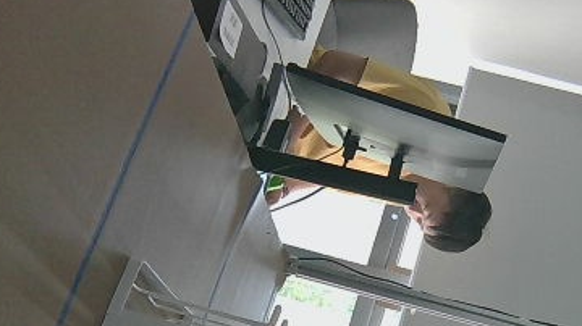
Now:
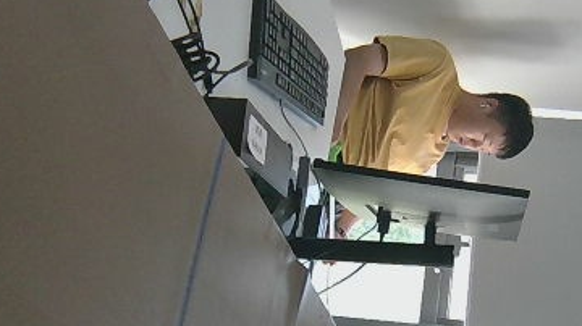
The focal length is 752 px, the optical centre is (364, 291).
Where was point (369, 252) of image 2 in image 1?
[329, 175]
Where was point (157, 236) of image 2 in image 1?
[97, 94]
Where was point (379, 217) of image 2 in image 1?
[346, 140]
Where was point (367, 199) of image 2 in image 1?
[337, 118]
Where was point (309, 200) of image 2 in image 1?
[276, 113]
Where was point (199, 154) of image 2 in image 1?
[160, 17]
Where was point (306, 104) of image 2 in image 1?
[290, 9]
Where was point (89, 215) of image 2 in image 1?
[18, 47]
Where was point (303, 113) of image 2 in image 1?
[285, 19]
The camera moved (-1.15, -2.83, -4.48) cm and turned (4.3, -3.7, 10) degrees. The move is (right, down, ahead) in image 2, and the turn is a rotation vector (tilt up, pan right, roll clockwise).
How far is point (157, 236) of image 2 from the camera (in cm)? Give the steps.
In image 1: (97, 94)
Lens distortion: small
Corrected for the turn = (97, 94) rotated by (-4.3, 3.7, -10) degrees = (130, 200)
Parallax in y = 200 - 236 = -36 px
Pixels from centre = 200 - 291 = -91 px
Depth = (focal length * move down - pixels from centre * move ahead) / parallax = (752 * (-2.83) - (-91) * (-4.48)) / (-36) = (-2128.16 - 407.68) / (-36) = -2535.84 / (-36) = 70.4 cm
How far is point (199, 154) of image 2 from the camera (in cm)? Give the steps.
In image 1: (160, 17)
Lens distortion: small
Corrected for the turn = (160, 17) rotated by (-4.3, 3.7, -10) degrees = (177, 117)
Parallax in y = 117 - 154 = -37 px
Pixels from centre = 117 - 291 = -174 px
Depth = (focal length * move down - pixels from centre * move ahead) / parallax = (752 * (-2.83) - (-174) * (-4.48)) / (-37) = (-2128.16 - 779.52) / (-37) = -2907.68 / (-37) = 78.6 cm
